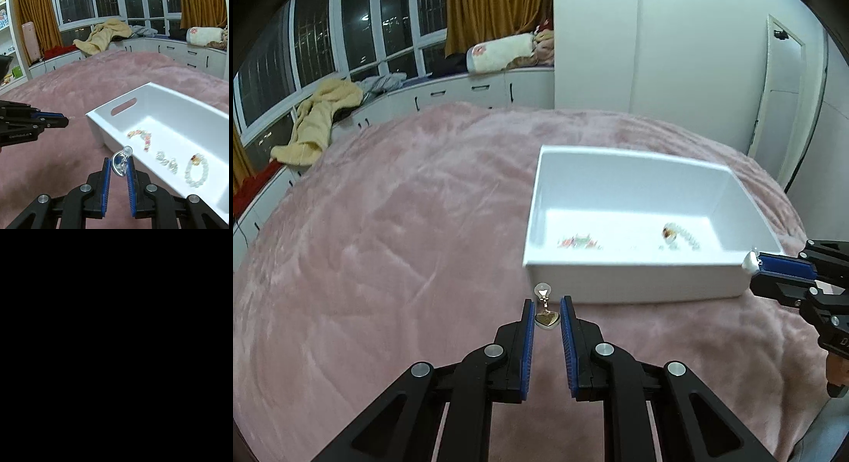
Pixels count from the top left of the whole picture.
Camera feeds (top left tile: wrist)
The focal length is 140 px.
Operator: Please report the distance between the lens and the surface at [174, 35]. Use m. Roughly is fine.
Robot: Approximately 1.55 meters.
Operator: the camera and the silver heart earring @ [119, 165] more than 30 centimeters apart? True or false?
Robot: False.
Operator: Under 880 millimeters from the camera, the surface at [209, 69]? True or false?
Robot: False.
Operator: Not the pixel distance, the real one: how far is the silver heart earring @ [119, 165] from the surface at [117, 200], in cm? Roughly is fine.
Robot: Approximately 14 centimeters.
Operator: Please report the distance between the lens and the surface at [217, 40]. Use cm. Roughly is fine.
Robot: Approximately 95 centimeters.
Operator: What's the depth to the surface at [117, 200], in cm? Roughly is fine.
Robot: Approximately 21 centimeters.
